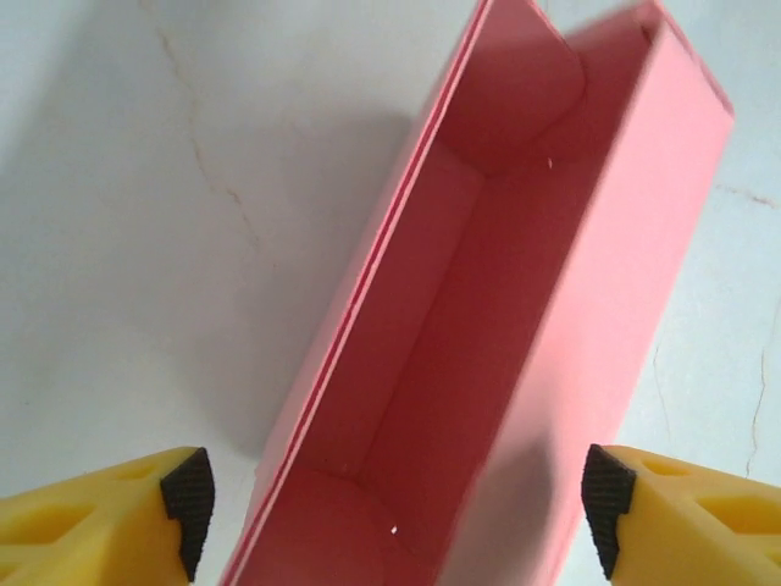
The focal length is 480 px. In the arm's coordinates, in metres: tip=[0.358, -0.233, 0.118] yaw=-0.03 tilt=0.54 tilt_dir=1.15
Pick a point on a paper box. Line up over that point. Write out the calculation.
Paper box: at (397, 421)
Spot straight below the gripper: (342, 391)
Offset right in the picture ≈ 0.019 m
Offset up in the picture ≈ -0.010 m
Picture right, in the arm's axes = (cos(yaw), sin(yaw)) = (cos(-0.03), sin(-0.03)) = (1.000, -0.030)
Picture up, in the arm's axes = (-sin(yaw), cos(yaw)) = (0.030, 1.000)
Move = offset right × picture right + offset up × picture up = 0.019 × (1.000, -0.030) + (-0.010) × (0.030, 1.000) = (0.019, -0.011) m
Goal = tip + move = (0.358, -0.233) + (0.019, -0.011) = (0.377, -0.244) m
Length of the move = √(0.019² + (-0.011)²) = 0.022 m
Already lined up (within 0.02 m)? 0.022 ≥ 0.02, so no
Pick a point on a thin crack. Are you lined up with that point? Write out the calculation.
Thin crack: at (763, 365)
Spot straight below the gripper: (342, 391)
Offset right in the picture ≈ 0.216 m
Offset up in the picture ≈ 0.002 m
Picture right, in the arm's axes = (cos(yaw), sin(yaw)) = (cos(-0.03), sin(-0.03)) = (1.000, -0.030)
Picture up, in the arm's axes = (-sin(yaw), cos(yaw)) = (0.030, 1.000)
Move = offset right × picture right + offset up × picture up = 0.216 × (1.000, -0.030) + 0.002 × (0.030, 1.000) = (0.216, -0.004) m
Goal = tip + move = (0.358, -0.233) + (0.216, -0.004) = (0.574, -0.237) m
Length of the move = √(0.216² + (-0.004)²) = 0.216 m
Lined up (within 0.02 m)? 0.216 ≥ 0.02, so no
